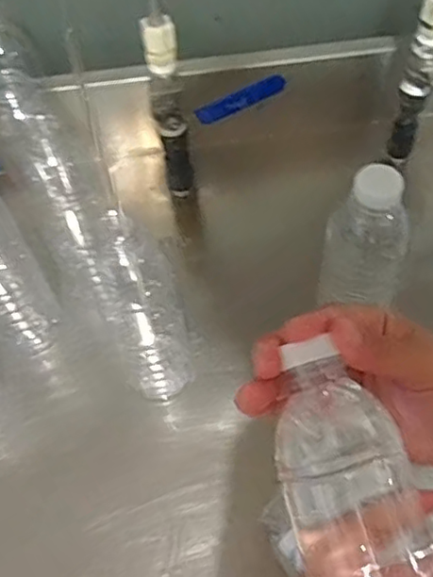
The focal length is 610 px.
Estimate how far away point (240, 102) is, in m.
0.525
